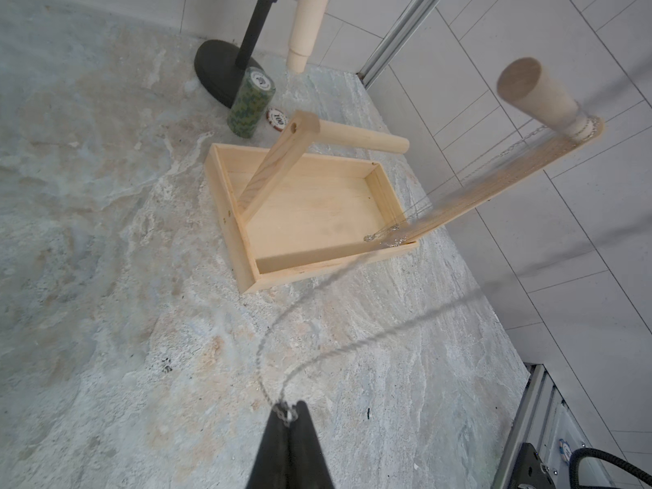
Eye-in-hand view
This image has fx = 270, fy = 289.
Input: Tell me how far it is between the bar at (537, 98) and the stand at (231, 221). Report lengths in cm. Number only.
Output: 23.3
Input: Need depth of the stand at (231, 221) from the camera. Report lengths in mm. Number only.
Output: 266
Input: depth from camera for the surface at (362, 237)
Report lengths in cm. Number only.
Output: 42.7
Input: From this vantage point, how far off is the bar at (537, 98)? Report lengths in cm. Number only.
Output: 15.6
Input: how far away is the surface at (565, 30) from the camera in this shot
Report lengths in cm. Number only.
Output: 51.6
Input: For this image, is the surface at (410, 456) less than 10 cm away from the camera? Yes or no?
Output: No
